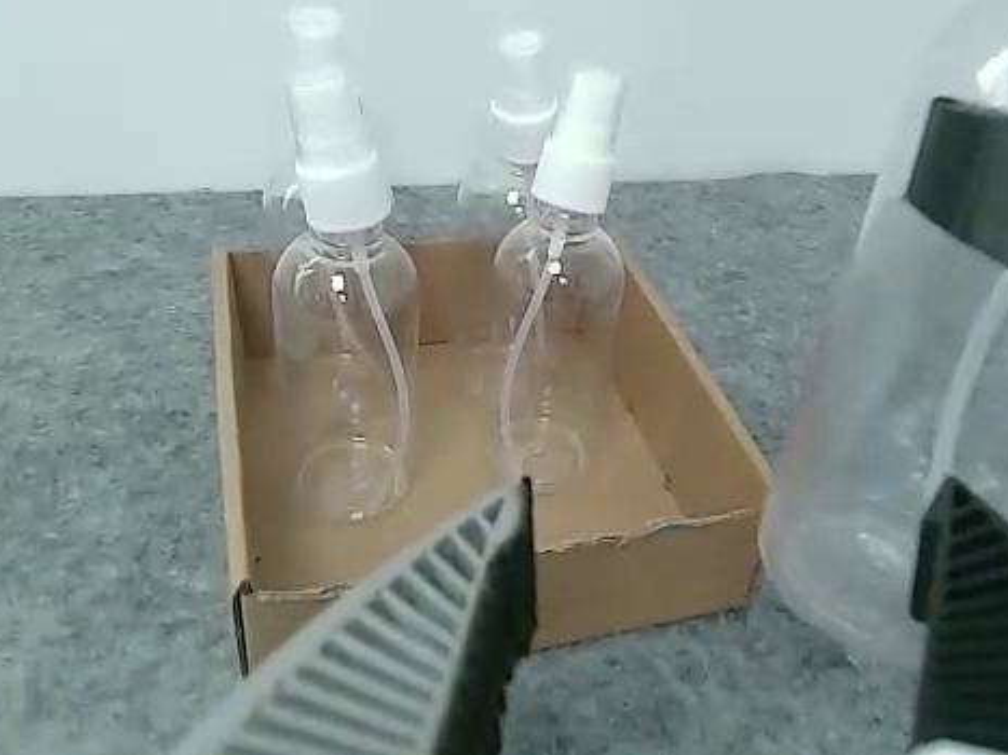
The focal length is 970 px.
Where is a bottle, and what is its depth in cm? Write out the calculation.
Location: (557, 264)
Endpoints: (497, 280), (622, 280)
Apparent size = 622 - 497 = 125 px
Actual size ≈ 4.6 cm
Depth = focal length · actual size / apparent size = 970 · 4.6 / 125 = 35.7 cm
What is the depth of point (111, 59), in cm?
49.3
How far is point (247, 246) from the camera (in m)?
0.489
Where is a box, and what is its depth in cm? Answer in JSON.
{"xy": [644, 544], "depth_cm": 29.5}
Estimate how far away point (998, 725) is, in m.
0.078
